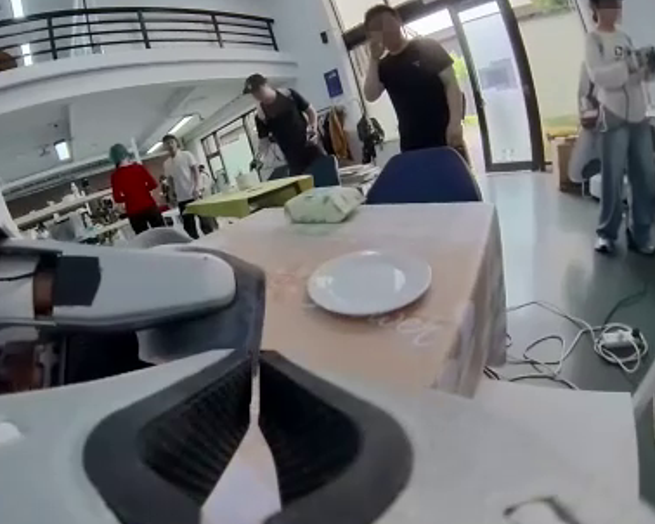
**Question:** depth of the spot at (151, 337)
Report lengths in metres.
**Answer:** 0.099 m

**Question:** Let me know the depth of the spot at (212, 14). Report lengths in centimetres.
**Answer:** 271.9 cm

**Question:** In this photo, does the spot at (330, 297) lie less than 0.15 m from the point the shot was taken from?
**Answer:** no

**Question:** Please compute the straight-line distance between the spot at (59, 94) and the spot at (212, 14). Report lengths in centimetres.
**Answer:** 273.6 cm

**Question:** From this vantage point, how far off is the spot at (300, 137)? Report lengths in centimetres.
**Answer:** 228.7 cm

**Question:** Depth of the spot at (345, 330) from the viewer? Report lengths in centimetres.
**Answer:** 27.1 cm

